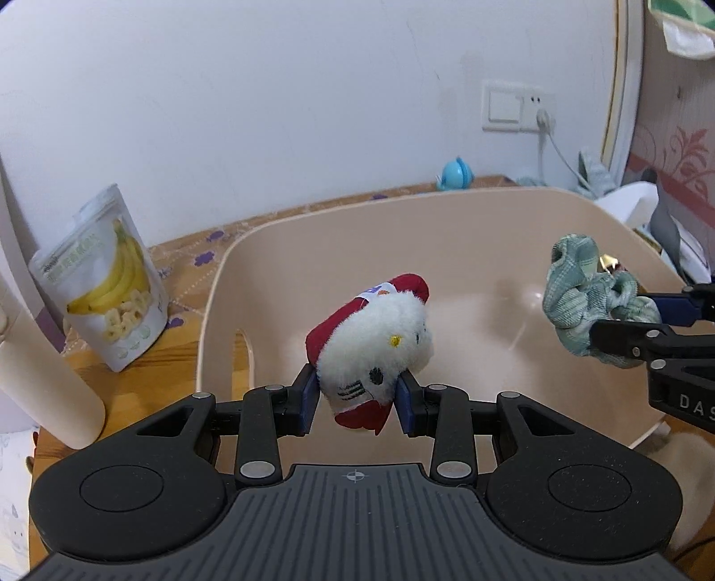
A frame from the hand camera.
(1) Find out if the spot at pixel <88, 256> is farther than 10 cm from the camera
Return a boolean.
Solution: true
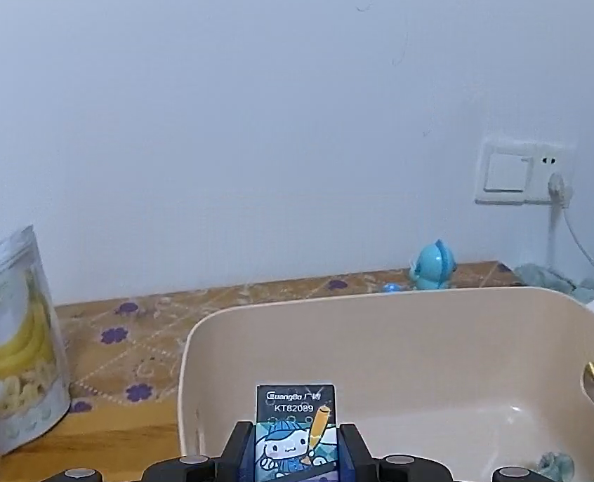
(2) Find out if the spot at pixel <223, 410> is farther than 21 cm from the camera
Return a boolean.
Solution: true
